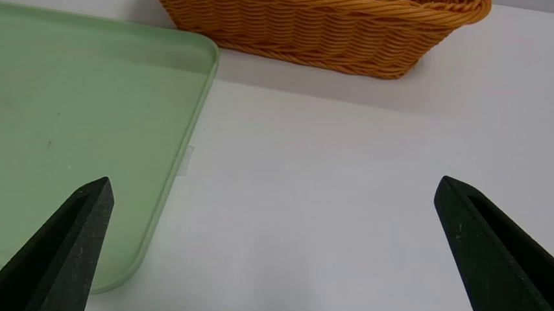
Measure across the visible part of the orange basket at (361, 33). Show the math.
True size: about 24.2 cm
Edges: (176, 25), (461, 25)
Size in pixels = 461 - 176 = 285 px
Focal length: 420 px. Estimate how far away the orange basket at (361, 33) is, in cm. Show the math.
Distance from the camera = focal length * true size / size in pixels = 420 * 24.2 / 285 = 35.7 cm
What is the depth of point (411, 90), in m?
0.385
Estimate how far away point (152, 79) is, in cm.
37.7
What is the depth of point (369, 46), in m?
0.354
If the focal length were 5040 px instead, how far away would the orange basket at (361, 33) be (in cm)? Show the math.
Distance from the camera = focal length * true size / size in pixels = 5040 * 24.2 / 285 = 428.0 cm
